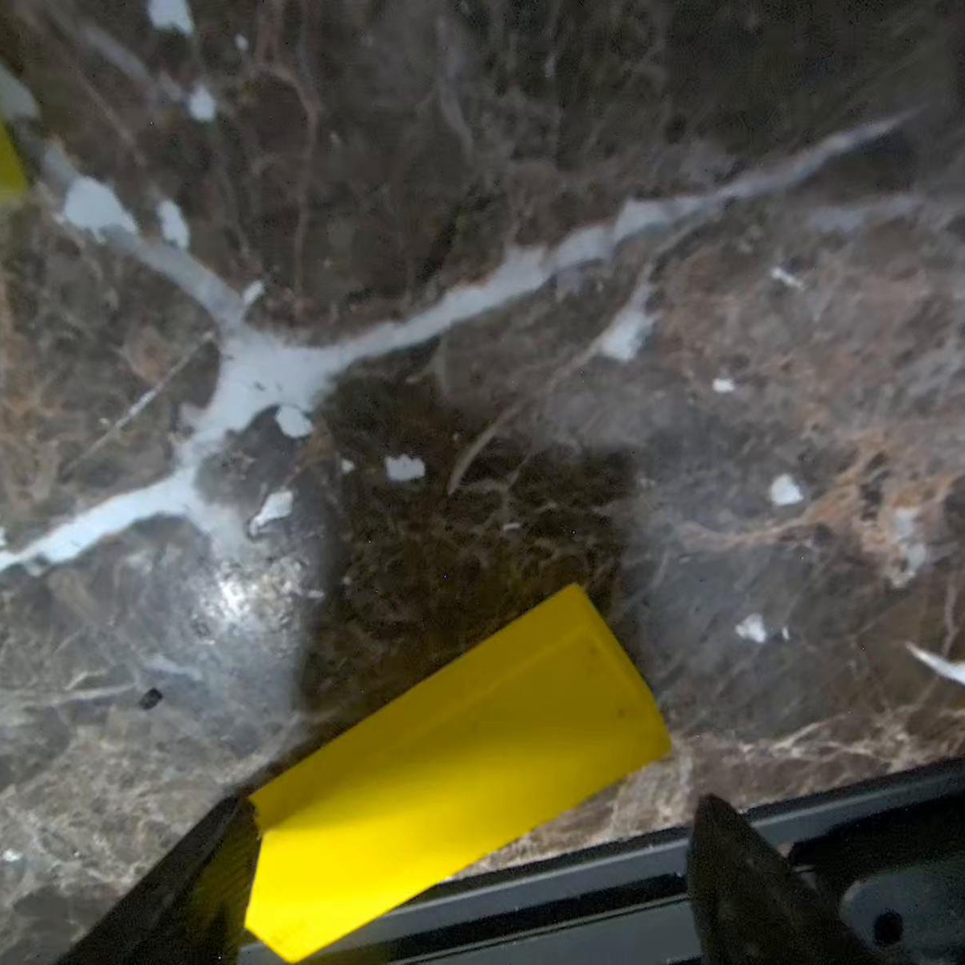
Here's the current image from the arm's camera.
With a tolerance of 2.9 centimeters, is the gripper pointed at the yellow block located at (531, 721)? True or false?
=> true
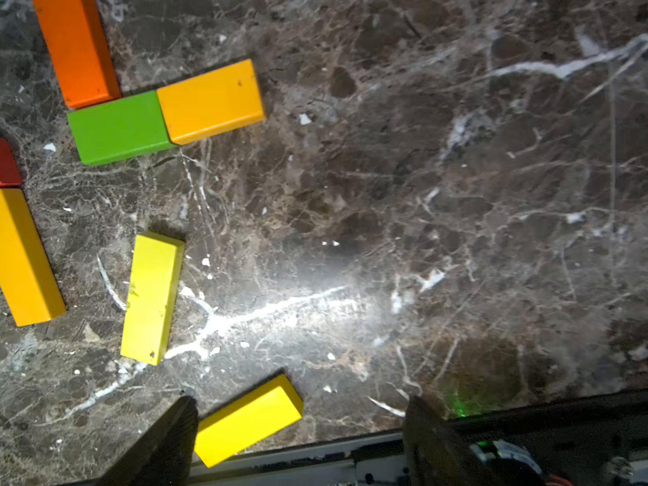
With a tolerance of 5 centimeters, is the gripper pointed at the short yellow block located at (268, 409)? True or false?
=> false
